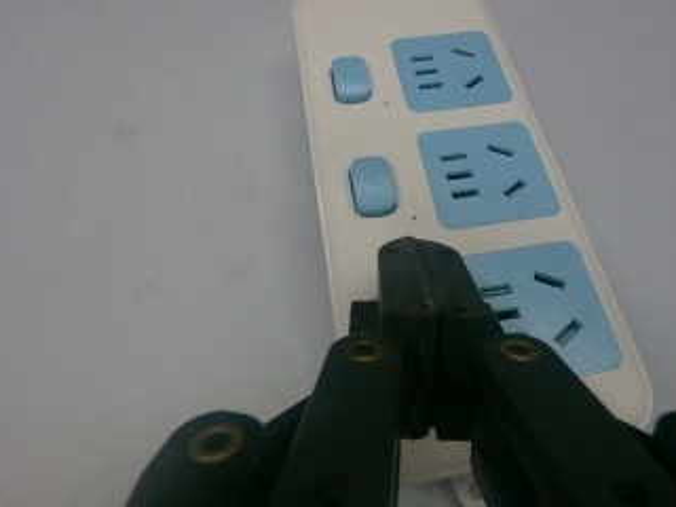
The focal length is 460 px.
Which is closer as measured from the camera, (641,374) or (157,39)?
(641,374)

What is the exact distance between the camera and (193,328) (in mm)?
141

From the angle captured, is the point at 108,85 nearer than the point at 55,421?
No

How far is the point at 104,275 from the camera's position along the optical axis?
15.1 cm

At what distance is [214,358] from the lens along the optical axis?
0.137 metres

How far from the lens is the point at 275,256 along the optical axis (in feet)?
0.496

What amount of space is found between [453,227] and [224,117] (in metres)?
0.106

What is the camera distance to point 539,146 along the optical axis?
131 millimetres

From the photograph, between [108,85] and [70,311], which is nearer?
[70,311]

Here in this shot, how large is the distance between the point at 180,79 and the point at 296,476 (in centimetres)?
18.0

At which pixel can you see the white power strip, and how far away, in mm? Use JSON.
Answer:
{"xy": [381, 85], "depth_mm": 144}

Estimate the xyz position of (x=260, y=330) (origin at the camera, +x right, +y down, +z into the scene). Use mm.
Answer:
(-23, 23, 140)

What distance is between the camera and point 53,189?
6.62 inches

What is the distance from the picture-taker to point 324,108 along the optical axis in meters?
0.142

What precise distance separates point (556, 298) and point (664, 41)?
0.160 metres

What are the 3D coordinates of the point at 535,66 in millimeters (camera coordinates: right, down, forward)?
(83, -79, 186)

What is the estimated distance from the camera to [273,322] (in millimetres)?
141

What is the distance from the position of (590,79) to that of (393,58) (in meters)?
0.092
